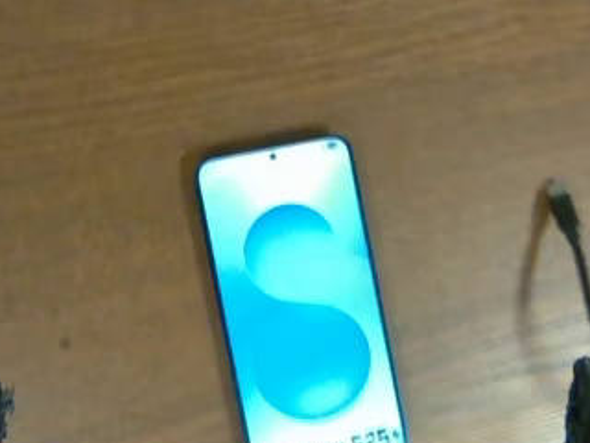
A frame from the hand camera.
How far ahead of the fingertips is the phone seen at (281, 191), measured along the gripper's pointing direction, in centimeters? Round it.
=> around 18 cm
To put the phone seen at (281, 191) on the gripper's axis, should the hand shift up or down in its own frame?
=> down
